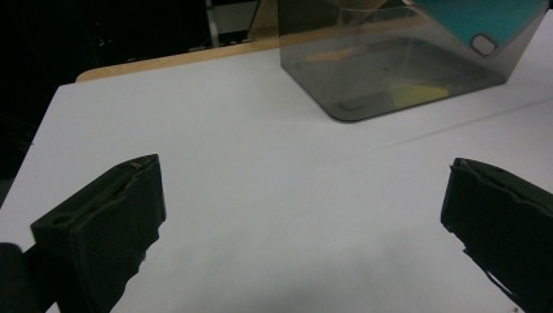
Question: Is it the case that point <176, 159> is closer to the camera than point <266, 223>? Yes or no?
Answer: no

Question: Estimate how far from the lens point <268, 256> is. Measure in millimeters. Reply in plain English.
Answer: The camera sees point <268, 256> at a depth of 170 mm.

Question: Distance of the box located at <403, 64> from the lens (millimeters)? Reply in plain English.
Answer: Along the camera's viewing axis, the box located at <403, 64> is 244 mm out.

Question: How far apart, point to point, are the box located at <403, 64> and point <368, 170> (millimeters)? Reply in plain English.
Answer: Going straight from the box located at <403, 64> to point <368, 170> covers 101 mm.

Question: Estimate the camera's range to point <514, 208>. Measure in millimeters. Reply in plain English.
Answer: The estimated depth of point <514, 208> from the camera is 66 mm.

